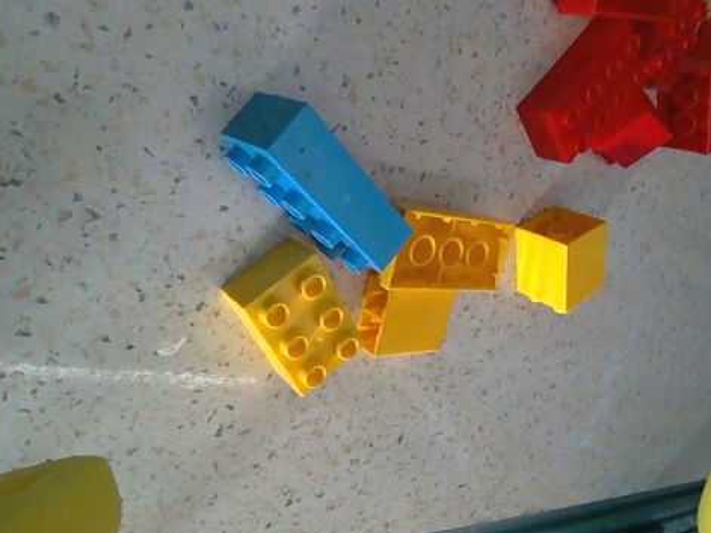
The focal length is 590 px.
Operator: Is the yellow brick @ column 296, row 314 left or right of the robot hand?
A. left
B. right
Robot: A.
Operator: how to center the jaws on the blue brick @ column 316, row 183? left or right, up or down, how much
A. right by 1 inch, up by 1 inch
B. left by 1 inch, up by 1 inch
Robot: B.
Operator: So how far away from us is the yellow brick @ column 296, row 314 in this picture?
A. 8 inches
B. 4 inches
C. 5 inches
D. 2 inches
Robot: A.
